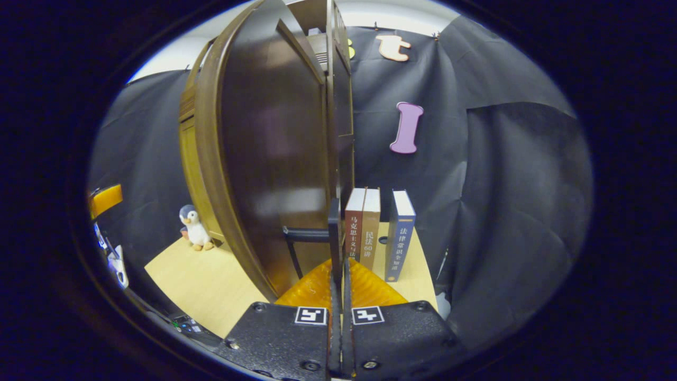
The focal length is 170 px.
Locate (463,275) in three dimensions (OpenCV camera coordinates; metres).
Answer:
(0.705, 0.524, 0.658)

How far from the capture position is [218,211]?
8.1cm

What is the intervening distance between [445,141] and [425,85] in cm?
36.7

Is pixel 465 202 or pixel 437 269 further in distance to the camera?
pixel 437 269

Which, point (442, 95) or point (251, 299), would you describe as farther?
point (442, 95)

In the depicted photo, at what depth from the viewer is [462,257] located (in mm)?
713

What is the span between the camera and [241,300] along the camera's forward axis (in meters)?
0.348

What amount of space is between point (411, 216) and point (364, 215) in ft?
0.348

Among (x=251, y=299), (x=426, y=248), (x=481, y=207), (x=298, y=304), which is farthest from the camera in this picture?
(x=426, y=248)

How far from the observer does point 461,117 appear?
25.55 inches

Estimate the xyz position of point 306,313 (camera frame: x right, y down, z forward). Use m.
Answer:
(-0.016, 0.065, 0.062)

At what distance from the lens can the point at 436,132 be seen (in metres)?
0.724

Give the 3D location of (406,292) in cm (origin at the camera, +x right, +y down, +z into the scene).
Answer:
(19.6, 32.5, 38.8)

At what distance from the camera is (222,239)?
0.520 meters

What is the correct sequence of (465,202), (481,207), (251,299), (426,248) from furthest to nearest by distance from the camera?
(426,248)
(465,202)
(481,207)
(251,299)

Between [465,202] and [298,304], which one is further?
[465,202]

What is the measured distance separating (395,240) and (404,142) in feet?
2.020

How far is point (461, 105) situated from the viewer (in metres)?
0.611

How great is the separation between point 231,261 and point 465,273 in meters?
1.157

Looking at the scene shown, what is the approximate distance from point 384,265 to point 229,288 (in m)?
0.537

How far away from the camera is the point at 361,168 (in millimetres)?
861

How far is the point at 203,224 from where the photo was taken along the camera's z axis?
0.519 metres

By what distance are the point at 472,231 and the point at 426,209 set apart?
309mm
